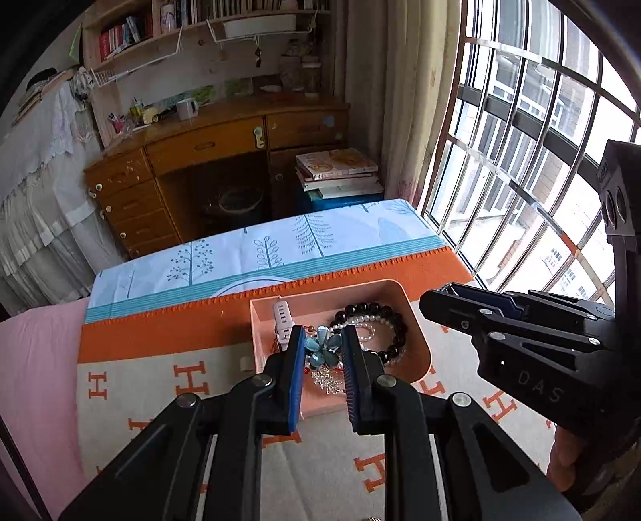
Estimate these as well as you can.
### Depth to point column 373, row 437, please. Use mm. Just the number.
214

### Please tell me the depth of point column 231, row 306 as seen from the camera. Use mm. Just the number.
316

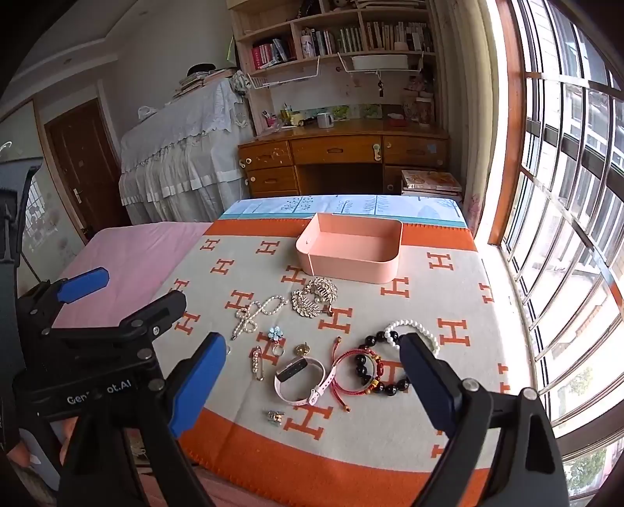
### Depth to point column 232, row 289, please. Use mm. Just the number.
428

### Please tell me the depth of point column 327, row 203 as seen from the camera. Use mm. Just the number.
615

